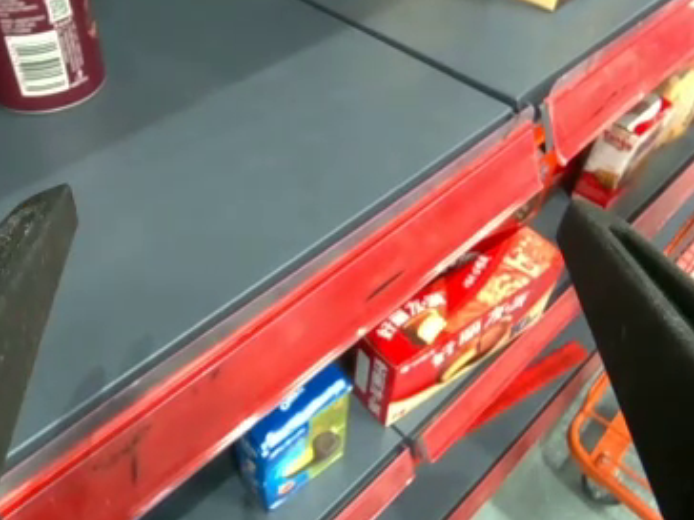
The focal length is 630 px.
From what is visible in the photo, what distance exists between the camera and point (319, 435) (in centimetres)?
58.1

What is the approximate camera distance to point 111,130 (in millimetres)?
320

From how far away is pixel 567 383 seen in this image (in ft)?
3.857

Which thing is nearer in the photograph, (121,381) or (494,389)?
(121,381)

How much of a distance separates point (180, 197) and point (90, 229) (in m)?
0.044

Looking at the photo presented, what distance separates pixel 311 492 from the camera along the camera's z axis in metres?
0.625

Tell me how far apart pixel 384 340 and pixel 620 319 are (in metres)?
0.516

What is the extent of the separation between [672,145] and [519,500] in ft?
2.075

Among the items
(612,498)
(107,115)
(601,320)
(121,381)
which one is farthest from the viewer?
(612,498)

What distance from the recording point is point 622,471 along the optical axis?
1.104 m

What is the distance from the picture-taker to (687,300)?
4.11 inches

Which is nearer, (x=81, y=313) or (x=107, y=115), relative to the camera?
(x=81, y=313)

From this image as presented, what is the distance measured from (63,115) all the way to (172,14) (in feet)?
0.390

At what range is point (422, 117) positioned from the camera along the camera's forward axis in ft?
1.137

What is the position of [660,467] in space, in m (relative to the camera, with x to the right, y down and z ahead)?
(0.046, 0.031, 0.102)

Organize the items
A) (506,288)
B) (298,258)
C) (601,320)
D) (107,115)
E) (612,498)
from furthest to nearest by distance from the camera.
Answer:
(612,498), (506,288), (107,115), (298,258), (601,320)

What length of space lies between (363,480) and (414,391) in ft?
0.339

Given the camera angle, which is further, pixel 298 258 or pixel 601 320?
pixel 298 258

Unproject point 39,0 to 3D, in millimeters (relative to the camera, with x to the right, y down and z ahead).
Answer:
(-144, -121, 278)

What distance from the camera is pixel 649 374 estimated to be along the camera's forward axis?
0.343 ft

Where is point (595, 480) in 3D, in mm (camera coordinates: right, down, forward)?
(393, 356, 1092)

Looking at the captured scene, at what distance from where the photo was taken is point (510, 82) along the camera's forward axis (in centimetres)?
37.1

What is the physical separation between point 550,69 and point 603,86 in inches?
1.56
